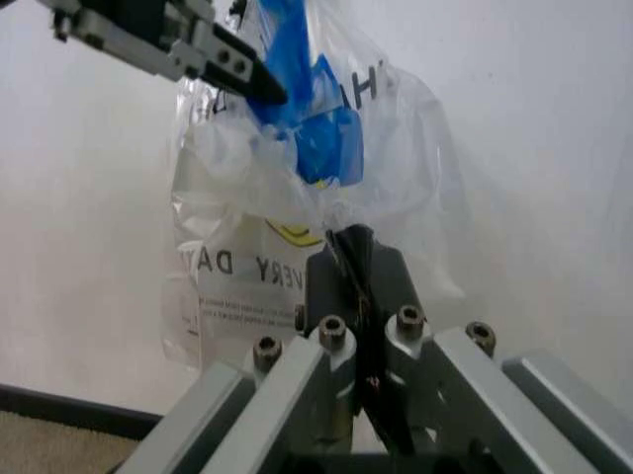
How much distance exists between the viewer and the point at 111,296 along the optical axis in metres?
0.569

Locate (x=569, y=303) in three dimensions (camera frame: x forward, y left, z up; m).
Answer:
(0.412, -0.333, -0.063)

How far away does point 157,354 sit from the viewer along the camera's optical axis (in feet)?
1.877

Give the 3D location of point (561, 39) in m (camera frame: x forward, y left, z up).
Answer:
(0.356, -0.279, 0.169)

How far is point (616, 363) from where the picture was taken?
1.366ft

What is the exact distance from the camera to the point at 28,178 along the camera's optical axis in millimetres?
555

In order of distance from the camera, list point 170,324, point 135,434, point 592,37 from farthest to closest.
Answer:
1. point 135,434
2. point 170,324
3. point 592,37

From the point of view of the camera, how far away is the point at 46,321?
0.620m

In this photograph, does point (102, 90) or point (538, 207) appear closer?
point (538, 207)

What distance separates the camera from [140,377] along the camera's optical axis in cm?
59.4

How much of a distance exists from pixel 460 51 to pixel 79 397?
813mm

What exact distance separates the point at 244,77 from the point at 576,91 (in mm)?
387

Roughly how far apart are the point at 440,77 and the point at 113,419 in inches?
28.88

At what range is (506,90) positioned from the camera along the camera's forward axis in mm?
377

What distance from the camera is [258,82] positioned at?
7.88 inches

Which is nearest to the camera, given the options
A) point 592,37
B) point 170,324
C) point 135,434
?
point 592,37

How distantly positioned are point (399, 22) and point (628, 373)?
17.80 inches

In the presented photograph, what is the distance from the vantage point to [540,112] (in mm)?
375

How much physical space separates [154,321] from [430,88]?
0.515 m

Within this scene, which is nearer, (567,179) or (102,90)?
(567,179)

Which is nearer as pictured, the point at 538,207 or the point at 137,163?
the point at 538,207

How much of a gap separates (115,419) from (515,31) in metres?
0.813

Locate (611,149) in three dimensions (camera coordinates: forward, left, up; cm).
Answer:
(36.8, -34.7, 7.8)
